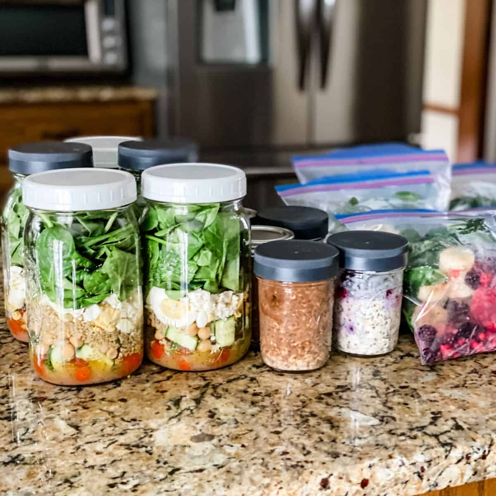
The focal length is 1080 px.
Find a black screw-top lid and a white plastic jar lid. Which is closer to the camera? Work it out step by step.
Black screw-top lid: pixel (48, 156), depth ≈ 100.8 cm
White plastic jar lid: pixel (79, 189), depth ≈ 89.9 cm
Comparison: 89.9 < 100.8
Closer to the camera: white plastic jar lid
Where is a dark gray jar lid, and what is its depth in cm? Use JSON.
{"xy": [295, 261], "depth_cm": 93.9}
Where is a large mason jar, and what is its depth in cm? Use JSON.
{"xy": [83, 275], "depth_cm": 92.0}
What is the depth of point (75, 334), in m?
0.933
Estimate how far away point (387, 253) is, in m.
0.980
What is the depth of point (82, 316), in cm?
92.8
